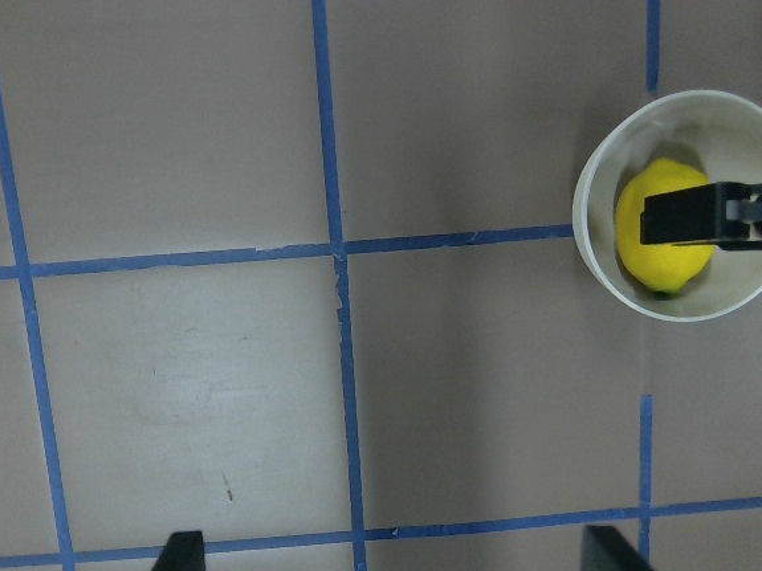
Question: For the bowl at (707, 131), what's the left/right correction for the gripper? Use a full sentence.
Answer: For the fingers to line up with the bowl at (707, 131), the hand should shift 0.243 metres to the right.

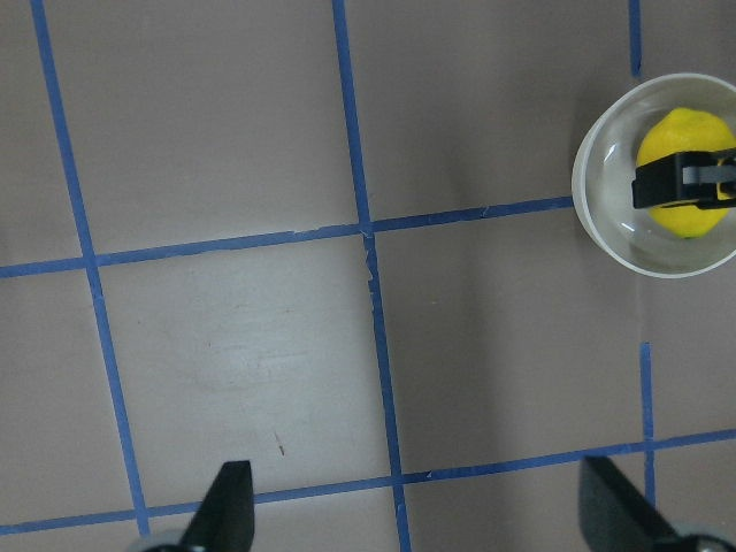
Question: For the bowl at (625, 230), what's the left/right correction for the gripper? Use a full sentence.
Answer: For the fingers to line up with the bowl at (625, 230), the hand should shift 0.204 metres to the right.

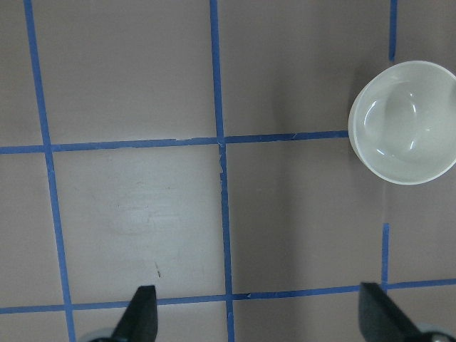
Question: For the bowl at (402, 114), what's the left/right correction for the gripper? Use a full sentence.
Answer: For the fingers to line up with the bowl at (402, 114), the hand should shift 0.231 metres to the right.

